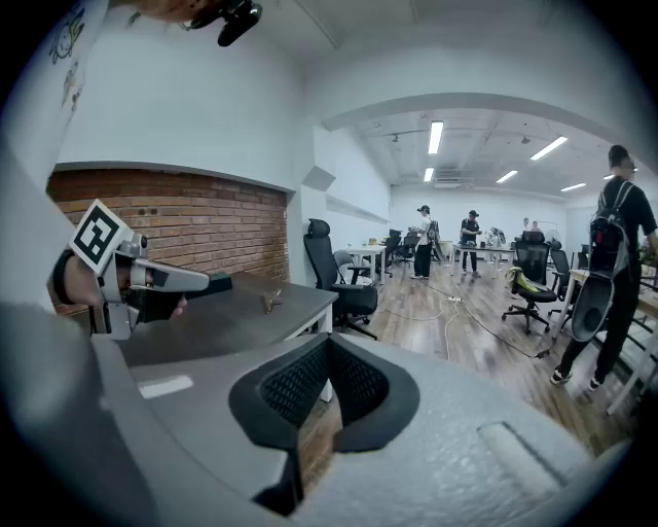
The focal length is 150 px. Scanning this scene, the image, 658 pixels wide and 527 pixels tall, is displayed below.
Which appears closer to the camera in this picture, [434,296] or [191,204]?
[191,204]

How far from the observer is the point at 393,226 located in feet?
17.556

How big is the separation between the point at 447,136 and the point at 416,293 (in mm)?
3307

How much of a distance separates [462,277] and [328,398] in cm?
382.0

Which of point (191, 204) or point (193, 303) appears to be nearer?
point (193, 303)

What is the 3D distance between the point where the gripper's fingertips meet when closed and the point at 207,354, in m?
0.379

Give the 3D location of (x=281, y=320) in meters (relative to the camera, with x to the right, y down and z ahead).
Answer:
(-0.154, 0.196, 0.471)

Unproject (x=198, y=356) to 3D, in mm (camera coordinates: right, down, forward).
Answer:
(-308, 229, 269)

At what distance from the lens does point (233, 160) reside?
797 mm

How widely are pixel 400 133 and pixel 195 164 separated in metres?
3.397

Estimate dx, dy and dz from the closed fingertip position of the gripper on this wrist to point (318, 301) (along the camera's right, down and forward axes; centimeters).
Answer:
(-3.7, 11.6, 51.8)

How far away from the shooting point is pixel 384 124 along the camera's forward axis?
2.232 metres

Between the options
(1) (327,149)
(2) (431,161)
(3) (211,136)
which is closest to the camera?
(3) (211,136)

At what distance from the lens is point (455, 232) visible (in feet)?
14.118

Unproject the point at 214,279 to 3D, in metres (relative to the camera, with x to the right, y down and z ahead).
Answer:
(-0.558, 0.096, 0.658)

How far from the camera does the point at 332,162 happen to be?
1443mm

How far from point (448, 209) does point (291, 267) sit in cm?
549.0

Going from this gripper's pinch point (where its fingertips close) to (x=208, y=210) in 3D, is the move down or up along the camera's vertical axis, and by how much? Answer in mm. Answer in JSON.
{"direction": "up", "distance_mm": 367}

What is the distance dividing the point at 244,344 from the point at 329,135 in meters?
1.813

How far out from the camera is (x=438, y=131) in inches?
72.57

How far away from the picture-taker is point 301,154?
123.5 cm

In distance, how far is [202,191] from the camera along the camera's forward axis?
2.524 feet

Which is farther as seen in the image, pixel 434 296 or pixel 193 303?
pixel 434 296

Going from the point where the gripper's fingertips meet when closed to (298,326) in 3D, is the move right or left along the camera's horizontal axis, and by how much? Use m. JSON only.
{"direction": "left", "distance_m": 0.088}

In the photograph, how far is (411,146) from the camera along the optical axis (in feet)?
9.724

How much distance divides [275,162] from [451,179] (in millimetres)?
5651

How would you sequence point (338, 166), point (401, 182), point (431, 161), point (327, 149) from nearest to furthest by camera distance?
1. point (327, 149)
2. point (338, 166)
3. point (431, 161)
4. point (401, 182)
